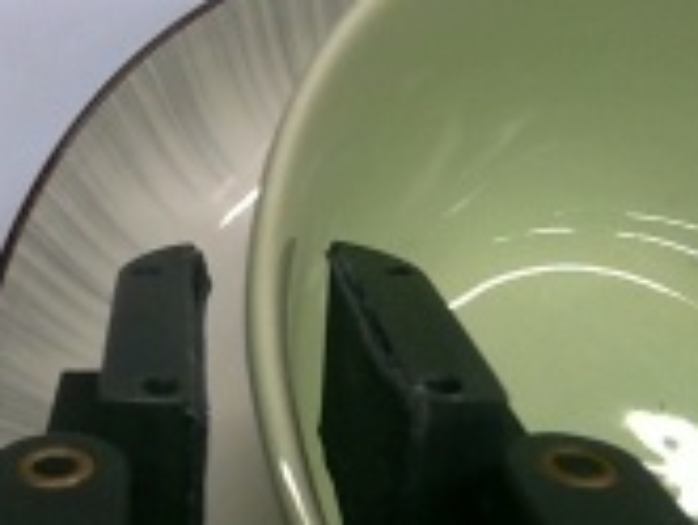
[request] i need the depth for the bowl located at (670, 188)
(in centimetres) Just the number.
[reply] 14.2
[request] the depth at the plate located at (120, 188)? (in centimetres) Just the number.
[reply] 14.3
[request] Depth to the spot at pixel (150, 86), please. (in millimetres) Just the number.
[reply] 145
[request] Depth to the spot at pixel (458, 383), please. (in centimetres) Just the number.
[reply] 7.6
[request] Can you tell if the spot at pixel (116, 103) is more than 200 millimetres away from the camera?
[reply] No
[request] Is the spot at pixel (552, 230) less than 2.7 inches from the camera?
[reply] No
